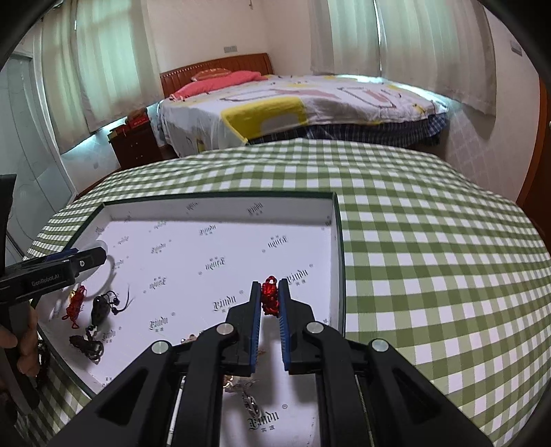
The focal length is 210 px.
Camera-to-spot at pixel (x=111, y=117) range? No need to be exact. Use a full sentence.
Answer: The depth of the spot at pixel (x=111, y=117) is 148 centimetres.
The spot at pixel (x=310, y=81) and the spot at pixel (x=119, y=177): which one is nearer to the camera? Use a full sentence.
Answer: Of the spot at pixel (x=310, y=81) and the spot at pixel (x=119, y=177), nearest the camera position is the spot at pixel (x=119, y=177).
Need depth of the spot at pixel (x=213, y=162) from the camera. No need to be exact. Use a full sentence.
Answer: Relative to the camera, the spot at pixel (x=213, y=162) sits at a depth of 38 centimetres.
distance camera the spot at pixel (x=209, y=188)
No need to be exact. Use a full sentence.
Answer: The spot at pixel (x=209, y=188) is at a depth of 28 centimetres.
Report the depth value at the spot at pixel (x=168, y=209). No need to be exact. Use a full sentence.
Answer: The distance between the lens and the spot at pixel (x=168, y=209) is 23 centimetres.
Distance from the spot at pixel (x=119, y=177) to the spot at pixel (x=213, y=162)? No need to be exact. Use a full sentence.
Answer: The actual distance between the spot at pixel (x=213, y=162) and the spot at pixel (x=119, y=177) is close to 35 centimetres.
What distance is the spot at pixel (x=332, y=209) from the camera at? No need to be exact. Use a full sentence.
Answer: From the viewpoint of this photo, the spot at pixel (x=332, y=209) is 18 centimetres away.
